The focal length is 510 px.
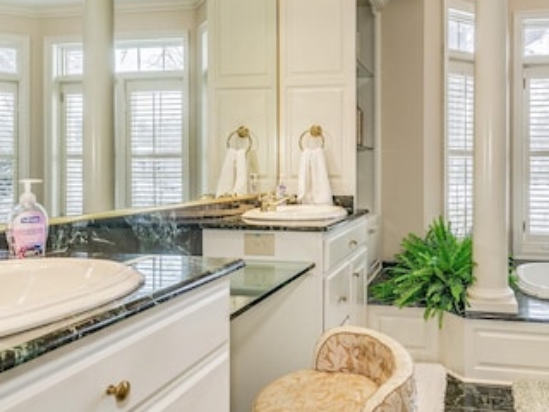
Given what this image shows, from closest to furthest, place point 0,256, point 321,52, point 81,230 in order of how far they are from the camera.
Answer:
point 0,256 < point 81,230 < point 321,52

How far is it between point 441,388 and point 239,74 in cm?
203

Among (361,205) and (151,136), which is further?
(361,205)

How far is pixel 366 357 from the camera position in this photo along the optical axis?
158 centimetres

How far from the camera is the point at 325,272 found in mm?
2327

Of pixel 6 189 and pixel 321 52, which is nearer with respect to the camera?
pixel 6 189

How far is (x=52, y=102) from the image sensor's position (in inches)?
63.3

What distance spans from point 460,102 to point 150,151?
270 centimetres

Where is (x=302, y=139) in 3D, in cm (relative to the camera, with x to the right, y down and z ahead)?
(18, -40, 303)

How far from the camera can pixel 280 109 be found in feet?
9.98

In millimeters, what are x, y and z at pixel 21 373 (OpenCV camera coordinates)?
(-346, 234, 812)

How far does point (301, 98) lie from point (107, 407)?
2.30m

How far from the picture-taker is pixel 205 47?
2.46 meters

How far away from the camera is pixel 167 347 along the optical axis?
3.72 ft

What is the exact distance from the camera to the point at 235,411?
8.16ft

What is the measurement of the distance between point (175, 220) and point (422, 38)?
247 centimetres

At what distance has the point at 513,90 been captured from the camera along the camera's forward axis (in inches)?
152

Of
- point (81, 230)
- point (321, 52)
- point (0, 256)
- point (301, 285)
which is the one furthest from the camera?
point (321, 52)

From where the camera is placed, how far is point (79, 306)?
3.15 feet

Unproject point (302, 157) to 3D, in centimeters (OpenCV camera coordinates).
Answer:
(18, -29, 296)

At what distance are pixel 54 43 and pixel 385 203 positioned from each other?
2.79 meters

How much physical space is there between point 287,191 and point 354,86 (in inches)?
28.9

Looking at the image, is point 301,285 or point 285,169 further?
point 285,169
